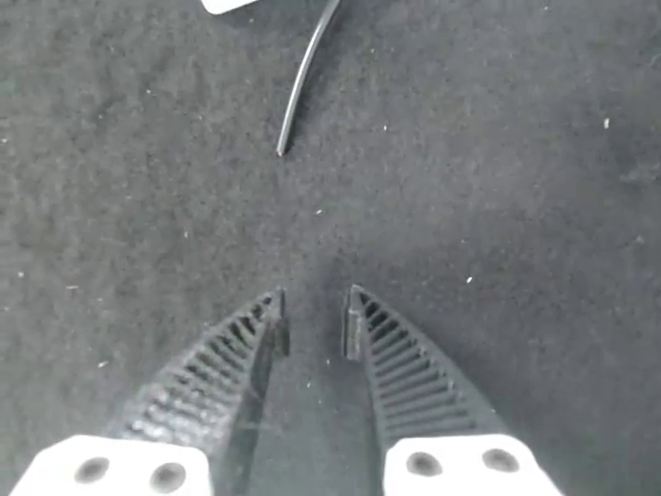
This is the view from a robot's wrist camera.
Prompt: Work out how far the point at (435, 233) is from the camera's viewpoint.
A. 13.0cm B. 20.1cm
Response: A. 13.0cm

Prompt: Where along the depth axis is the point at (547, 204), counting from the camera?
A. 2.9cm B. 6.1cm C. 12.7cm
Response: C. 12.7cm

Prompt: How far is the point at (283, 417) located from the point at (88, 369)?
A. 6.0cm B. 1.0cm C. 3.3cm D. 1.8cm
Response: A. 6.0cm

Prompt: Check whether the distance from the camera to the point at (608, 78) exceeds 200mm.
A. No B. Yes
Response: A. No

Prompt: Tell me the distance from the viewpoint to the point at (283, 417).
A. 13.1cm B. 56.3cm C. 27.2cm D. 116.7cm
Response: A. 13.1cm

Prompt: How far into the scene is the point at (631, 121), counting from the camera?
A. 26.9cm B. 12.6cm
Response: B. 12.6cm

